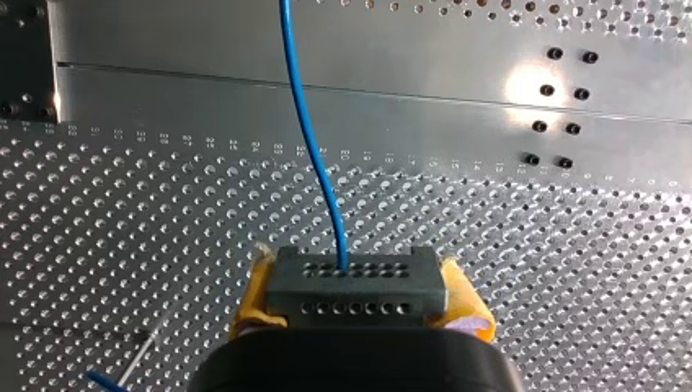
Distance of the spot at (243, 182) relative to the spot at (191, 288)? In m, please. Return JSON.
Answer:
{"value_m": 0.122}
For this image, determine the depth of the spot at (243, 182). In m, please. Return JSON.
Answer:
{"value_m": 0.449}
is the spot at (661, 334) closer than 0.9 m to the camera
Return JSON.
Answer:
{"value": true}
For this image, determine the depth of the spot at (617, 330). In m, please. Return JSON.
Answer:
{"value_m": 0.498}
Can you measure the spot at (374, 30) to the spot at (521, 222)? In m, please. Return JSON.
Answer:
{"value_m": 0.220}
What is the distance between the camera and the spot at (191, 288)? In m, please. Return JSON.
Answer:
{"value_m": 0.481}
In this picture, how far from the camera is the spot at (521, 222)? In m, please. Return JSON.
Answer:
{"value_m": 0.460}
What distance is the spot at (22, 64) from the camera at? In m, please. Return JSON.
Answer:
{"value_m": 0.410}
